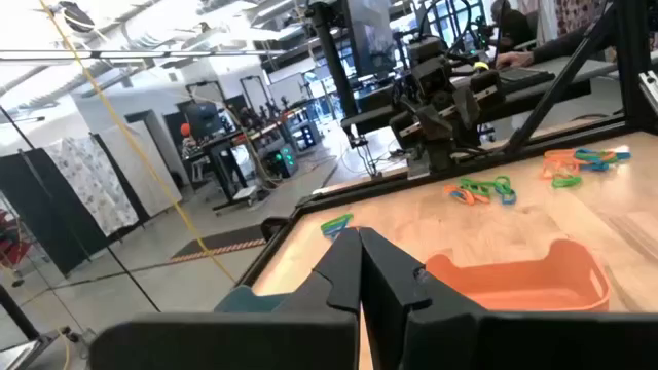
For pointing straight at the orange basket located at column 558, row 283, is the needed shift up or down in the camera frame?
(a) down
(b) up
(a)

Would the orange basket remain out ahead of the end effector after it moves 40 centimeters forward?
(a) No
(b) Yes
(a)

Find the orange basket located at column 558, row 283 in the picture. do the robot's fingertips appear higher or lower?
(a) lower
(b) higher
(b)

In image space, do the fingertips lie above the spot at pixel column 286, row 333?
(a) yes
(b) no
(a)

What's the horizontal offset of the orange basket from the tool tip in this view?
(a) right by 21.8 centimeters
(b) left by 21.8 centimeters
(a)

